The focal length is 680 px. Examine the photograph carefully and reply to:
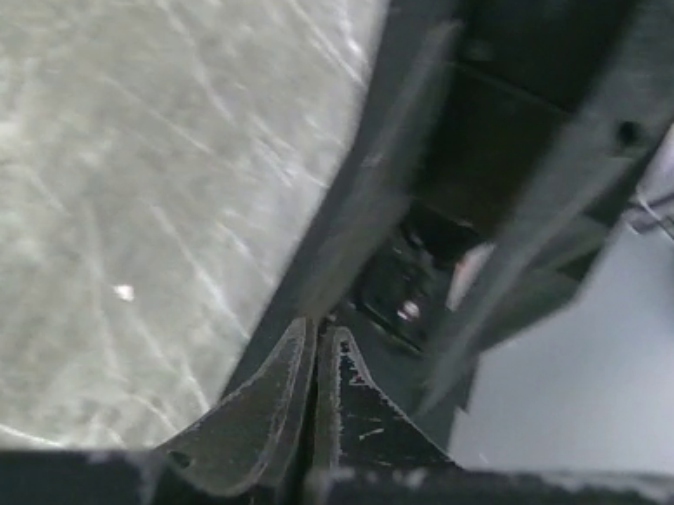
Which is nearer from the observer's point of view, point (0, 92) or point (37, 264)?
point (37, 264)

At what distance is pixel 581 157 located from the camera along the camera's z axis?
155 mm

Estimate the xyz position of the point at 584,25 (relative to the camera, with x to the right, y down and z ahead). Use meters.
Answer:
(0.061, -0.056, 0.167)

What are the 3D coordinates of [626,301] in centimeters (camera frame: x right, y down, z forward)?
(29.1, 4.9, 67.6)

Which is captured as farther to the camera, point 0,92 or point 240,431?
point 0,92

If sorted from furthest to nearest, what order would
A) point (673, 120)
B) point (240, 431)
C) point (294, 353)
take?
point (673, 120)
point (294, 353)
point (240, 431)

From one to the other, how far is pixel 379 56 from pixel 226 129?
296mm

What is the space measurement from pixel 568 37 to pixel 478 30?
2.4 centimetres

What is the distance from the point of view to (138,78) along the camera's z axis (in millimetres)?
425

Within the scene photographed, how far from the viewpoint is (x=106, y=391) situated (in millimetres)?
334

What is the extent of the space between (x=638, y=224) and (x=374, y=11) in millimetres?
380

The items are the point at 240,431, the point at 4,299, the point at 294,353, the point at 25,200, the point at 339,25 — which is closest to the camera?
the point at 240,431

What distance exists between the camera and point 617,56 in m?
0.153

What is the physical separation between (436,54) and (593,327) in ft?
1.674

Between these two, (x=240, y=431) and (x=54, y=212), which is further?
(x=54, y=212)

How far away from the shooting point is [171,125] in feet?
1.398

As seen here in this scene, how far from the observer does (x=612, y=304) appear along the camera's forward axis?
655mm

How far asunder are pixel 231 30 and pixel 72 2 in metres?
0.115

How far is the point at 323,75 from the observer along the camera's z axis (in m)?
0.538

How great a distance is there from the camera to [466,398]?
1.565ft

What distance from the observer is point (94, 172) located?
0.380 metres

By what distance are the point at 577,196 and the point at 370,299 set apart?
0.994 feet

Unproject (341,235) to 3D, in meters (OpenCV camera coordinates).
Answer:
(0.001, -0.004, 0.167)
